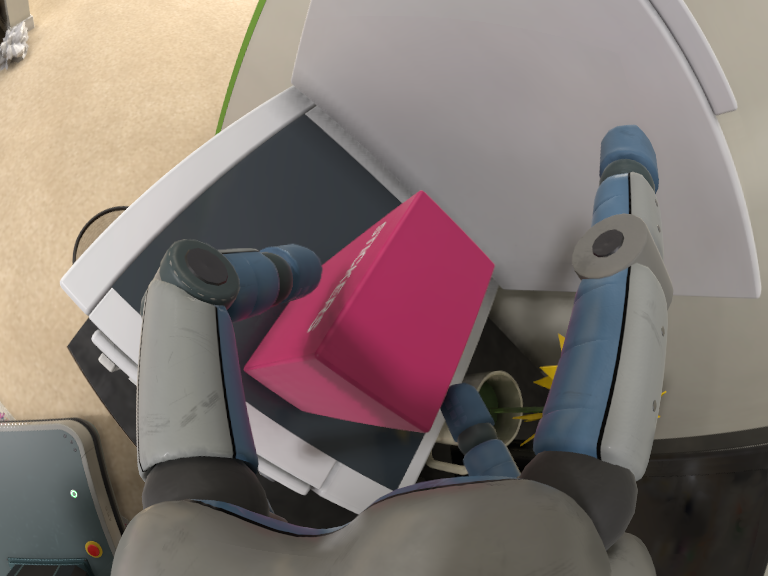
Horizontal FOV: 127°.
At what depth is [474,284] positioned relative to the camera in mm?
171

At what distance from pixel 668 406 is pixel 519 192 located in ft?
2.29

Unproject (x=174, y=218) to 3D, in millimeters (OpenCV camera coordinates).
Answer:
(-172, -57, 245)

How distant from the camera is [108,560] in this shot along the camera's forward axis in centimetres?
46.4

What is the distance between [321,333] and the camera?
13.0 cm

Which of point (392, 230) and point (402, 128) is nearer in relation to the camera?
point (392, 230)

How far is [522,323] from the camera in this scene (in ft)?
2.00

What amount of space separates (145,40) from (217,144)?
159.3cm

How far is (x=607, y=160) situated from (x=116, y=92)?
1.63 meters

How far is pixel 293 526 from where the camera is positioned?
4.2 cm

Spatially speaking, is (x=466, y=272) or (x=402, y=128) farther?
(x=402, y=128)

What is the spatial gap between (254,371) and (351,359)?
0.12 meters

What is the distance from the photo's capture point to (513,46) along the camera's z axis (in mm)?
151

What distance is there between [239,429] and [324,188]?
11.93 inches

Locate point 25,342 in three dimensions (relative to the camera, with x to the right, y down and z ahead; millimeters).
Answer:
(-1105, 168, 649)

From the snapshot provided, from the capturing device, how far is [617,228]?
0.222 ft

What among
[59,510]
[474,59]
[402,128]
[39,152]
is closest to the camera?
[474,59]

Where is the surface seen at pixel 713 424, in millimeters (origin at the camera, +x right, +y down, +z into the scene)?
(786, 326, 514)

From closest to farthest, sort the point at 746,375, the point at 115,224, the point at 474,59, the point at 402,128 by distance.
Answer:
1. the point at 474,59
2. the point at 115,224
3. the point at 402,128
4. the point at 746,375

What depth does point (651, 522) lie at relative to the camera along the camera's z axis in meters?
0.21

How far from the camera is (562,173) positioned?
20.9cm

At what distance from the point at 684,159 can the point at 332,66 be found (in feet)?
0.92
